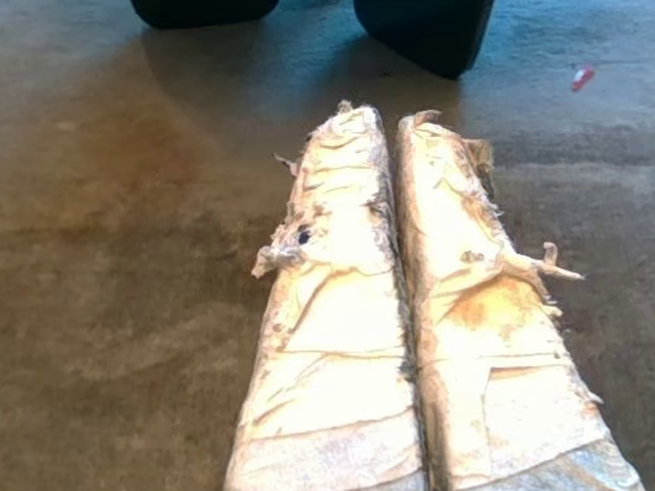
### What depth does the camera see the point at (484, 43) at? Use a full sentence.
In this image, the depth of the point at (484, 43) is roughly 50.9 in.

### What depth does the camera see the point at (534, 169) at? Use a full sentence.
In this image, the depth of the point at (534, 169) is roughly 42.5 in.

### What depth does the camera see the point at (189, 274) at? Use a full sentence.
In this image, the depth of the point at (189, 274) is roughly 38.1 in.

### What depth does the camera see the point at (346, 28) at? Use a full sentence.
In this image, the depth of the point at (346, 28) is roughly 52.2 in.

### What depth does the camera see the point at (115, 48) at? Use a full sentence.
In this image, the depth of the point at (115, 48) is roughly 51.2 in.

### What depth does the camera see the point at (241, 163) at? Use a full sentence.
In this image, the depth of the point at (241, 163) is roughly 43.3 in.

